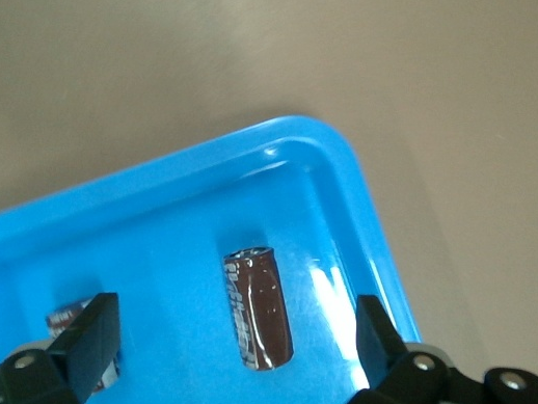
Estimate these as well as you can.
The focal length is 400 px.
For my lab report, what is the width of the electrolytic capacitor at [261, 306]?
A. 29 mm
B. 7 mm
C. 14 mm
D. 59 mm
A
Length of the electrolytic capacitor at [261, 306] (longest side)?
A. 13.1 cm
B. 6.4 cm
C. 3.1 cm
B
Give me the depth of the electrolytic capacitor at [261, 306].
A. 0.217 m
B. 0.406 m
A
